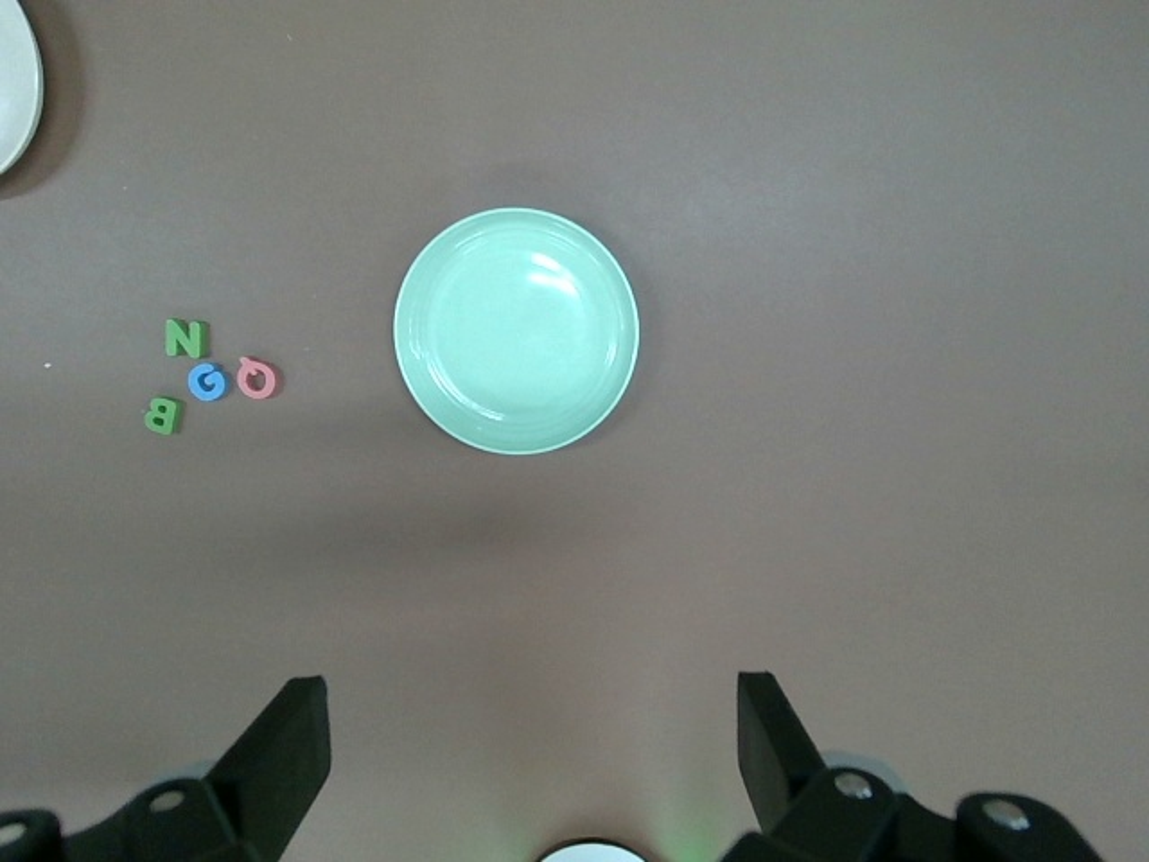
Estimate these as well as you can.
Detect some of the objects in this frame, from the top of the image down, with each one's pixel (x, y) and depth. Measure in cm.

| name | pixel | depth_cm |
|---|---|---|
| mint green plate | [516, 331] | 58.3 |
| green letter | [189, 338] | 58.5 |
| pink letter | [257, 379] | 59.5 |
| green letter | [164, 415] | 59.7 |

